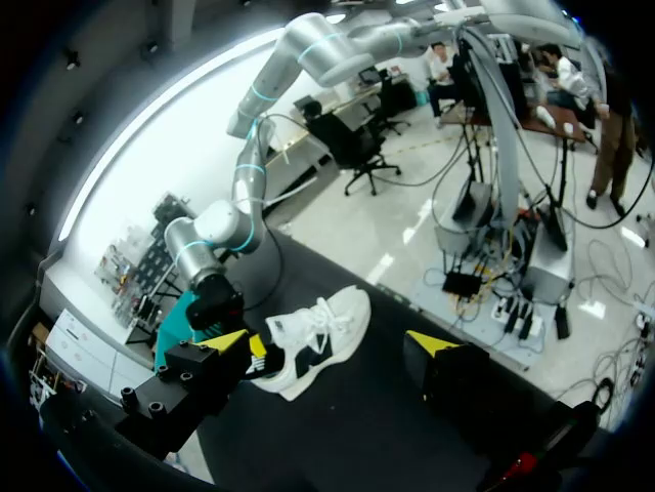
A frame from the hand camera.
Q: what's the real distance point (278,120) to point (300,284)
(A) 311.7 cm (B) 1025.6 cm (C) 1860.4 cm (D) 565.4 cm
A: A
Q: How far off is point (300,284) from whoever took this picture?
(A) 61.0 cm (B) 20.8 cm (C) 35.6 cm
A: A
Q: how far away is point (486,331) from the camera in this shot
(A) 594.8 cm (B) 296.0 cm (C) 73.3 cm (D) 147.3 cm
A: C
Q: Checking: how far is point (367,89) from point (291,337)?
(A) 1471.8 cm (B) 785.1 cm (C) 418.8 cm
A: C
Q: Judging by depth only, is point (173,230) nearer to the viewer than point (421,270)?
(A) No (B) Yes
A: B
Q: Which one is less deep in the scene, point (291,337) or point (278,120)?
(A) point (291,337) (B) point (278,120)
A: A
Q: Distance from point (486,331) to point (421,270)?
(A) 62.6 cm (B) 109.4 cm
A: A
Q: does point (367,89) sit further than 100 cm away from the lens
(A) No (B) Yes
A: B
